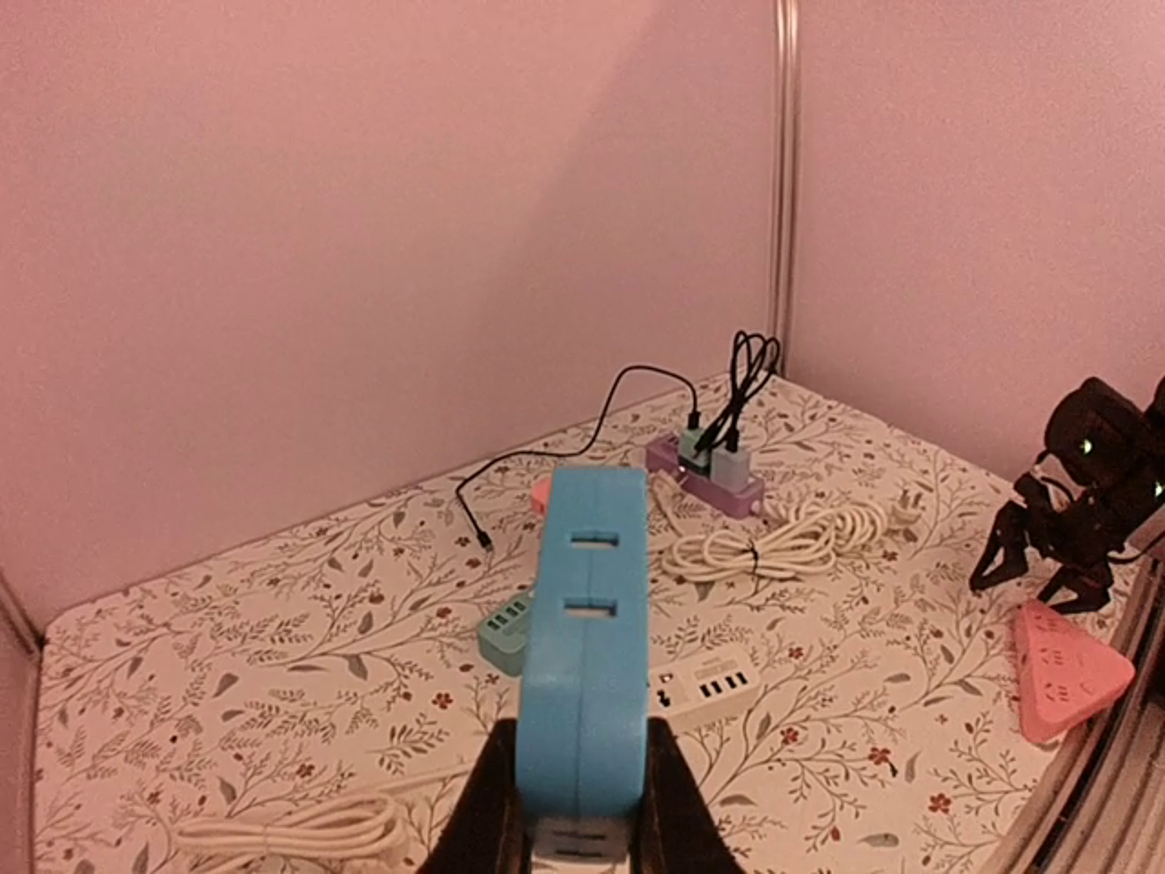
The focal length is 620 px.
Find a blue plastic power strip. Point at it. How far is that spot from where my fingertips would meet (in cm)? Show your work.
Where the fingertips would meet: at (577, 749), depth ≈ 9.3 cm
Blue plastic power strip: at (579, 765), depth ≈ 7.1 cm
Ahead = object depth - fingertip depth = 7.1 - 9.3 = -2.2 cm
Right of the fingertips ≈ 0.0 cm
Down from the fingertips ≈ -1.0 cm
Straight-line distance = √(ahead² + right² + down²) = √((-2.2)² + 0.0² + (-1.0)²) = 2.4 cm
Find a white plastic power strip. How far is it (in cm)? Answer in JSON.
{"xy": [705, 687], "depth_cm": 43.6}
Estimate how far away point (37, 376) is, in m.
0.453
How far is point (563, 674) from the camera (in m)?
0.076
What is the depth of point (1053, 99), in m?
0.525
